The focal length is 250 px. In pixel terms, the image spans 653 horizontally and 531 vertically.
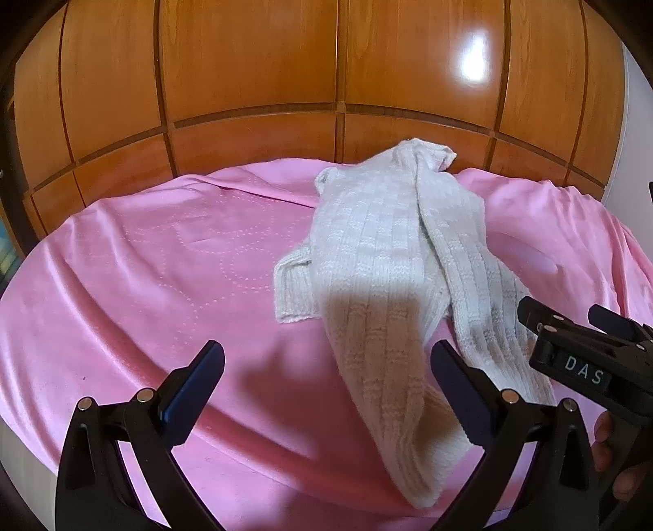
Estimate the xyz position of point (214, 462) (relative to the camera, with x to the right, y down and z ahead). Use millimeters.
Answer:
(-72, 127, 119)

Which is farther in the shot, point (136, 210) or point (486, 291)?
point (136, 210)

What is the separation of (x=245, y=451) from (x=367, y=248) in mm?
187

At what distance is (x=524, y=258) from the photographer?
25.2 centimetres

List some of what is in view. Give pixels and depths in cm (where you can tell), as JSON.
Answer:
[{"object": "small white knitted garment", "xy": [384, 262]}, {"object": "pink blanket", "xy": [163, 266], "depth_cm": 26.1}, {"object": "glossy wooden panelled wardrobe", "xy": [286, 74], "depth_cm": 35.8}]

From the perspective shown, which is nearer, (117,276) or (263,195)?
(117,276)

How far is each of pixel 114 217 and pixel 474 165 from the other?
78.5cm

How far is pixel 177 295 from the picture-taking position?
23.2 centimetres

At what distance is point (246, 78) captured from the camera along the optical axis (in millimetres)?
357

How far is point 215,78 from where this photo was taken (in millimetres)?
347

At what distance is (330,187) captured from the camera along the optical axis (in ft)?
0.976

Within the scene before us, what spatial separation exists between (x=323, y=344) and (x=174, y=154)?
530 mm

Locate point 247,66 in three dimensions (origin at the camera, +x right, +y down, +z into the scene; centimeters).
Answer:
(-14.4, -38.5, 33.9)

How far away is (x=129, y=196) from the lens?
0.402 metres

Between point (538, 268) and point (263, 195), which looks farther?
point (263, 195)

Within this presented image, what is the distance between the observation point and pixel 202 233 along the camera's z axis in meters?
0.298

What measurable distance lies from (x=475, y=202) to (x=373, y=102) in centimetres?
26.8

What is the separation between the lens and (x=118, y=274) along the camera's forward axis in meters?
0.250
